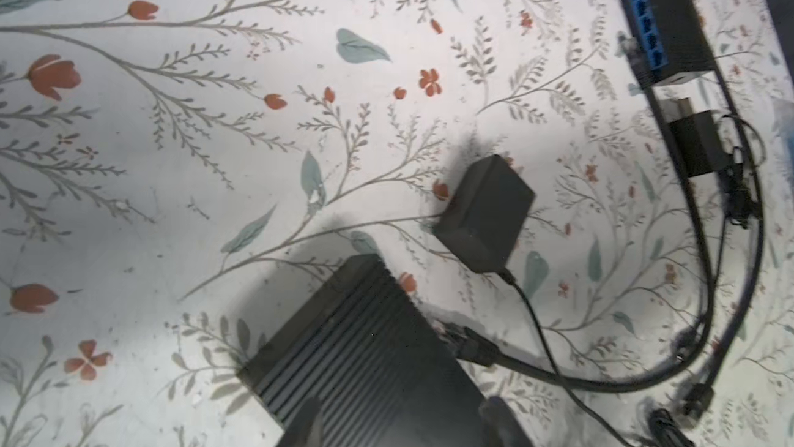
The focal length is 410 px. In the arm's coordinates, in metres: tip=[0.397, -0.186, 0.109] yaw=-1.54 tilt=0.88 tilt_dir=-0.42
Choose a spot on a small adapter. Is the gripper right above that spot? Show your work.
Small adapter: pixel (481, 223)
Spot straight below the gripper: (312, 387)
Offset right in the picture ≈ 0.082 m
Offset up in the picture ≈ 0.066 m
Picture right, in the arm's axes = (cos(yaw), sin(yaw)) = (cos(-1.54), sin(-1.54)) = (0.031, -1.000)
Picture up, in the arm's axes = (-sin(yaw), cos(yaw)) = (1.000, 0.031)
Move = offset right × picture right + offset up × picture up = 0.082 × (0.031, -1.000) + 0.066 × (1.000, 0.031) = (0.069, -0.080) m
Goal = tip + move = (0.397, -0.186) + (0.069, -0.080) = (0.466, -0.266) m
Length of the move = √(0.069² + (-0.080)²) = 0.106 m
Lined up (within 0.02 m)? 0.106 ≥ 0.02, so no
